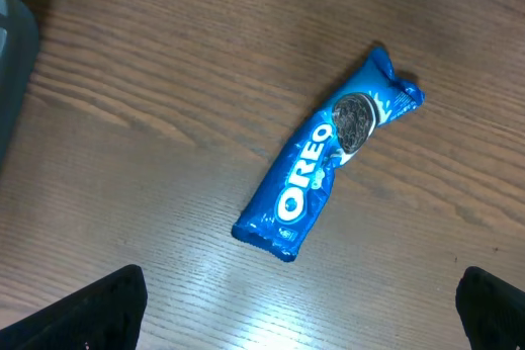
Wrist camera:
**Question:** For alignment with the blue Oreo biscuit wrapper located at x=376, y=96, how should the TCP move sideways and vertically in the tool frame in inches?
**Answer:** 2.4 inches right and 0.4 inches up

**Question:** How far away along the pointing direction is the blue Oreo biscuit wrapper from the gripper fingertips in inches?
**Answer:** 7.4 inches

